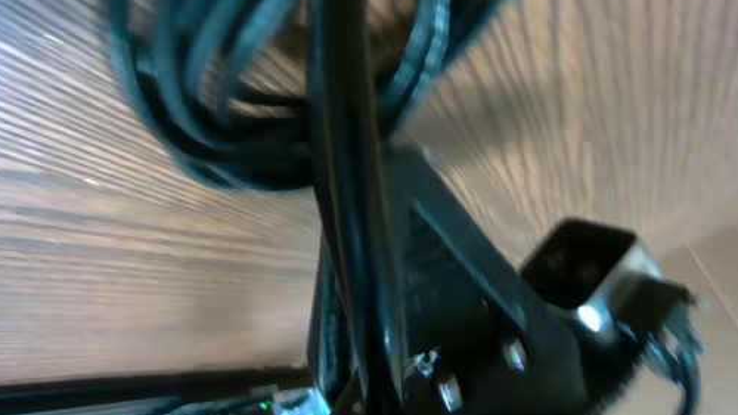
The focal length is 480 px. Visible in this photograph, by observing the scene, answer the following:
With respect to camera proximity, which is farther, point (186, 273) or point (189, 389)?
point (189, 389)

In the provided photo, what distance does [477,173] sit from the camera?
251 mm

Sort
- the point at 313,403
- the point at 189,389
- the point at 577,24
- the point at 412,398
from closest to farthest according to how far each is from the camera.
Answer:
the point at 412,398 → the point at 577,24 → the point at 189,389 → the point at 313,403

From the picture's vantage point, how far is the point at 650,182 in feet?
1.210

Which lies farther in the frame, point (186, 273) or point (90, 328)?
point (90, 328)

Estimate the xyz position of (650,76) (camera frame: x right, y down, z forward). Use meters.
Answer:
(0.130, -0.061, 0.215)

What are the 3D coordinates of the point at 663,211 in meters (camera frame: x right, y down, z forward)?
(0.305, 0.004, 0.478)

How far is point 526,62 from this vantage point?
177 millimetres

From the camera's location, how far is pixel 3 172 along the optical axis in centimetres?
14.5

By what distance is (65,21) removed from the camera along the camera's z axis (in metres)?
0.110

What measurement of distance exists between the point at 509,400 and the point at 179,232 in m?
0.150

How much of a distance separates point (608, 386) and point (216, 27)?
0.162m

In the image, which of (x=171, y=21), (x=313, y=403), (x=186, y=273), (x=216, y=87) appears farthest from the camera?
(x=313, y=403)

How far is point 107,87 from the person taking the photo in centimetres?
13.0

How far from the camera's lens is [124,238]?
0.199 metres

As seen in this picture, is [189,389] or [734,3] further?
[189,389]

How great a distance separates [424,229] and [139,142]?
9.2 cm

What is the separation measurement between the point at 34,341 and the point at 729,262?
952 mm

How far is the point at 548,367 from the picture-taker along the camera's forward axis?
0.130m

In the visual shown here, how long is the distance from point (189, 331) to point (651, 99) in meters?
0.313

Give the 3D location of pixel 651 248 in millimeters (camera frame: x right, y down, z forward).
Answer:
(414, 60, 675)

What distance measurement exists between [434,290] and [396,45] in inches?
2.97

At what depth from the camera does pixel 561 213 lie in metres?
0.363
